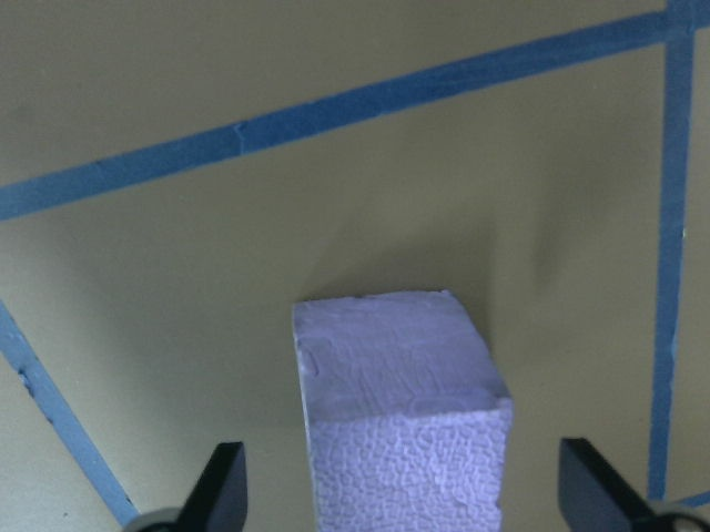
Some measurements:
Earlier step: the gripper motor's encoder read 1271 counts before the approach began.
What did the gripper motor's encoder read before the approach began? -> The encoder read 1271 counts before the approach began.
between pixel (138, 340) and the cube at (401, 416) which is further from camera -> Pixel (138, 340)
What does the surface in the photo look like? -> It is a plain beige or tan surface with strips of blue tape on it.
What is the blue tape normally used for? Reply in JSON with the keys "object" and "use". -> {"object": "blue tape", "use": "marking lines or masking off areas on a surface"}
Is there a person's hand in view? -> No, no hand is visible.
